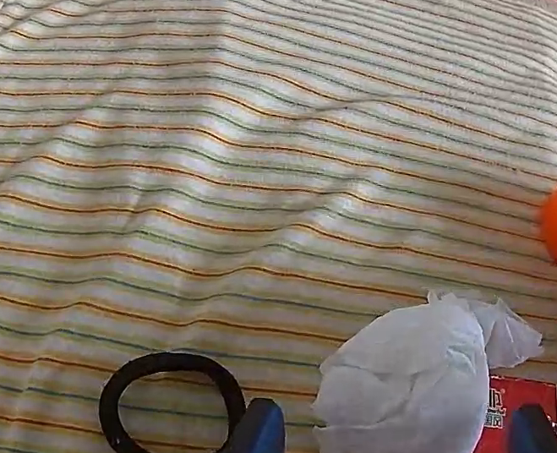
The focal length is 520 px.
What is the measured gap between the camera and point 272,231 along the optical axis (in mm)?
172

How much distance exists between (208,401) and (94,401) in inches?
1.31

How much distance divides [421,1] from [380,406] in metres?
0.23

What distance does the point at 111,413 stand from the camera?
0.424 ft

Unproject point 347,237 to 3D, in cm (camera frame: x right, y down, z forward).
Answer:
(2.3, 0.4, 17.6)

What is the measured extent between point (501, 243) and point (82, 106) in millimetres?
172

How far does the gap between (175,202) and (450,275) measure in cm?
9.8

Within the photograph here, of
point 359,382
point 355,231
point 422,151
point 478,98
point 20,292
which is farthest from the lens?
point 478,98

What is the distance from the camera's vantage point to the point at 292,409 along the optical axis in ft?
0.47

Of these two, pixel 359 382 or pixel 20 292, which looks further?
pixel 20 292

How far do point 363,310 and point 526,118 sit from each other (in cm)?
13.6

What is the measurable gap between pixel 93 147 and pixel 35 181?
2.5 centimetres

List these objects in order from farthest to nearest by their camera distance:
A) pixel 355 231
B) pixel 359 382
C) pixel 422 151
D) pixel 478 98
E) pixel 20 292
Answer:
pixel 478 98 > pixel 422 151 > pixel 355 231 > pixel 20 292 > pixel 359 382

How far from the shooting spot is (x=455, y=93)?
227 millimetres

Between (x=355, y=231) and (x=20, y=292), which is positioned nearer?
(x=20, y=292)

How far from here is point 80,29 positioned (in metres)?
0.22

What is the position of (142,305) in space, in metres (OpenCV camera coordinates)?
(-0.042, 0.023, 0.152)

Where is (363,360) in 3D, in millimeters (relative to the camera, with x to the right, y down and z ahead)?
(21, 34, 127)

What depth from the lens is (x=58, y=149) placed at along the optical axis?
0.18 metres

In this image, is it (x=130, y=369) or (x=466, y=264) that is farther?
(x=466, y=264)

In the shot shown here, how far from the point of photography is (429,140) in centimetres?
20.7

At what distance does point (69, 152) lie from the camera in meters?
0.18

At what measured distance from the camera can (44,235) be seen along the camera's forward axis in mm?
162
